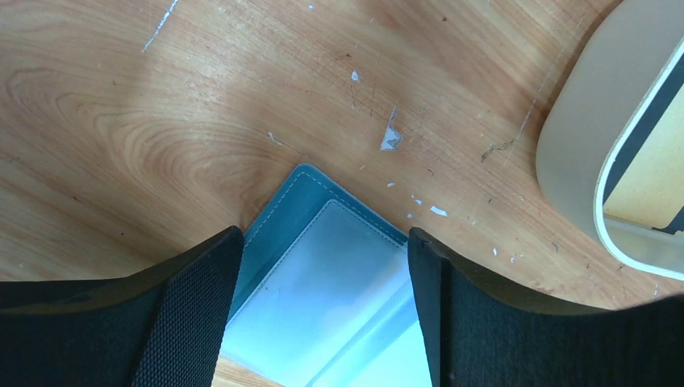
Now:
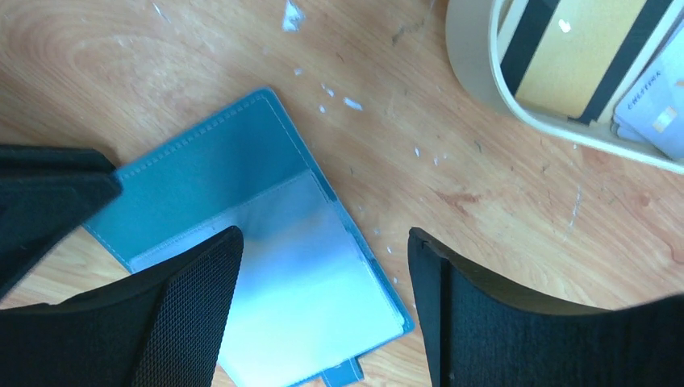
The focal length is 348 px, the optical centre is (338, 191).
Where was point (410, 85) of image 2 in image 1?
[494, 194]
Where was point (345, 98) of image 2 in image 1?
[432, 206]
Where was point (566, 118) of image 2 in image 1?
[650, 228]
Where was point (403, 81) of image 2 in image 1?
[488, 192]
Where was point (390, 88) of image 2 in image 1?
[475, 197]
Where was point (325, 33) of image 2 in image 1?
[419, 152]
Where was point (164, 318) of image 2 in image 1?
on the gripper
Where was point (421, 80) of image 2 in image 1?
[505, 190]
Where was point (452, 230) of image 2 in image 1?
hidden
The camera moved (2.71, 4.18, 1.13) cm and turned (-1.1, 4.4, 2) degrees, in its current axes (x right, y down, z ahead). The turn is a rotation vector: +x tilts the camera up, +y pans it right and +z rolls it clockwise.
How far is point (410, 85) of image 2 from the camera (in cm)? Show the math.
In image 1: (494, 194)
Lens distortion: small
Corrected for the turn = (494, 194) rotated by (1.1, -4.4, -2) degrees = (463, 183)
Shift in y = 183 - 85 = 98 px
Pixels from centre = 183 - 191 = -8 px
Depth = (focal length * move down - pixels from centre * move ahead) / shift = (348 * 4.18 - (-8) * 1.13) / 98 = (1454.64 - (-9.04)) / 98 = 1463.68 / 98 = 14.9 cm
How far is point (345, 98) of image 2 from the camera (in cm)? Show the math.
In image 1: (432, 206)
Lens distortion: small
Corrected for the turn = (432, 206) rotated by (1.1, -4.4, -2) degrees = (404, 196)
Shift in y = 196 - 98 = 98 px
Pixels from centre = 196 - 191 = 5 px
Depth = (focal length * move down - pixels from centre * move ahead) / shift = (348 * 4.18 - 5 * 1.13) / 98 = (1454.64 - 5.65) / 98 = 1448.99 / 98 = 14.8 cm
